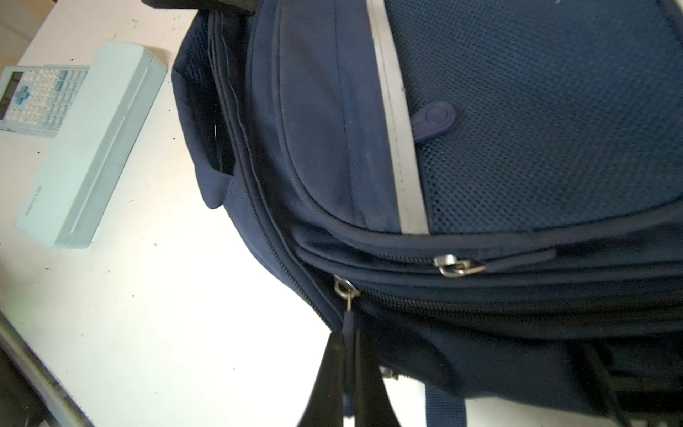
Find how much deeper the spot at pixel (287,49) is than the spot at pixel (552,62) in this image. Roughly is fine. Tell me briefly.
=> Around 30 mm, I think.
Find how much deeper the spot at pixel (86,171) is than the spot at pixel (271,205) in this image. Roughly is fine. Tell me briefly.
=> Around 115 mm, I think.
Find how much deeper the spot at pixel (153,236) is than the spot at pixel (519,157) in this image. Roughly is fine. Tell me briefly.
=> Around 137 mm, I think.
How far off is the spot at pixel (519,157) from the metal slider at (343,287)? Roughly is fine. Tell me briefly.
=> approx 80 mm
